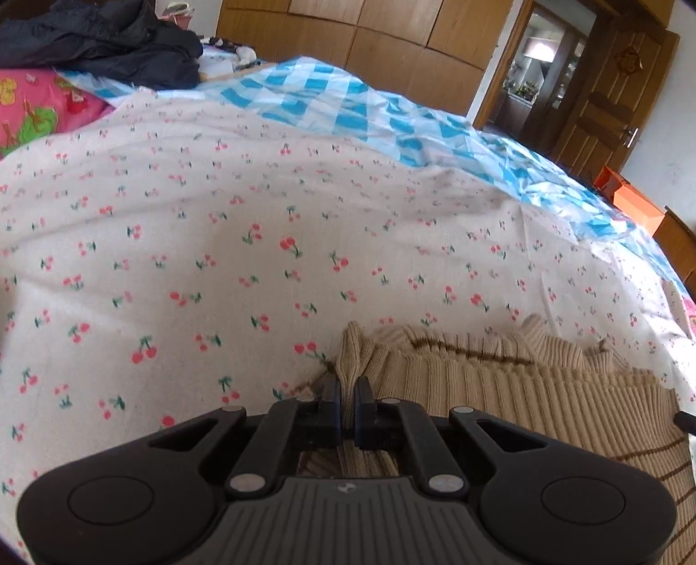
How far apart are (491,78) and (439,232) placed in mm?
2632

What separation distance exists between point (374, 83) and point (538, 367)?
2.040m

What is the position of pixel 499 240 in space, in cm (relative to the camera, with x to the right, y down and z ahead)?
(16.0, -4.6, 33.2)

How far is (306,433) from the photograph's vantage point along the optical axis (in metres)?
0.091

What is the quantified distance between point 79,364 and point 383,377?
0.157 meters

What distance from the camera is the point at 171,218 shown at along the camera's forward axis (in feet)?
0.717

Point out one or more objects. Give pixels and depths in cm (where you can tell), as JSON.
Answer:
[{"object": "pink printed blanket", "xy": [30, 112]}, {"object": "beige ribbed knit garment", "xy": [501, 379], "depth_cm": 17.8}, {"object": "cherry-print sheet", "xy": [206, 243], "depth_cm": 21.3}, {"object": "blue checked cover", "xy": [343, 103]}, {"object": "dark jacket", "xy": [94, 39]}]

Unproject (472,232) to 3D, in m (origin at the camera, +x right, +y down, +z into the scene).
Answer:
(0.122, -0.050, 0.315)

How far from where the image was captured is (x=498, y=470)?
5.8 centimetres

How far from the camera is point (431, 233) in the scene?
0.967 ft

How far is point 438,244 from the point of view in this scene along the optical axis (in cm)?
29.4

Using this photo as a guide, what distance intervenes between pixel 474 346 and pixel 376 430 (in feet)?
0.430

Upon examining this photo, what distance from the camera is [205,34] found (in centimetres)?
146.1

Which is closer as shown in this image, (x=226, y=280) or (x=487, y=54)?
(x=226, y=280)

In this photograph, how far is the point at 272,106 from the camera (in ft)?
1.646

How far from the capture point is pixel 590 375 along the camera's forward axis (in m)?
0.198

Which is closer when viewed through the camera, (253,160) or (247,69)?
(253,160)

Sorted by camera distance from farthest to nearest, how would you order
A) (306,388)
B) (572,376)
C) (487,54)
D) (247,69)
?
(487,54) → (247,69) → (572,376) → (306,388)
